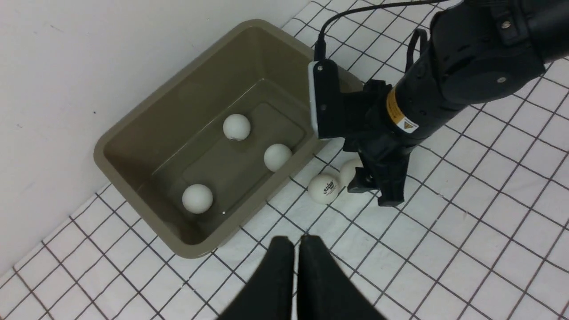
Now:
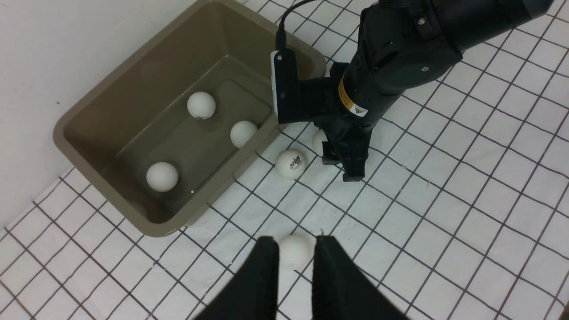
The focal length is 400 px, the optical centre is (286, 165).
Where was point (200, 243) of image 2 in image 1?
[229, 265]
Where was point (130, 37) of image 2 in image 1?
[170, 59]
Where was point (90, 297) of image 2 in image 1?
[120, 315]
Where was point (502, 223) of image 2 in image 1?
[543, 258]
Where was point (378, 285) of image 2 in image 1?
[411, 318]
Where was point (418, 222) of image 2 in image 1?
[455, 253]
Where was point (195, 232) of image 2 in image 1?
[225, 253]
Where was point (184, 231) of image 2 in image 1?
[214, 252]
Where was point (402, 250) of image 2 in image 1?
[436, 281]
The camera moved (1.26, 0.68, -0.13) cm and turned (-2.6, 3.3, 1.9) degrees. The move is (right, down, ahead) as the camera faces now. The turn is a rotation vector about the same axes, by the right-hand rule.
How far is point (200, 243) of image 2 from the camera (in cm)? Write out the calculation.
Same point in image 1: (229, 265)
Lens distortion: small
Corrected for the turn = (229, 265) rotated by (2.6, -3.3, -1.9) degrees = (209, 249)
Shift in x = 209 - 200 = 9 px, too small to triangulate
Estimated depth: about 51.1 cm
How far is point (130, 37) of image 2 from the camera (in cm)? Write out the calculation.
Same point in image 1: (170, 59)
Lens distortion: small
Corrected for the turn = (170, 59) rotated by (2.6, -3.3, -1.9) degrees = (139, 42)
Shift in x = 139 - 130 = 9 px, too small to triangulate
Estimated depth: about 54.6 cm
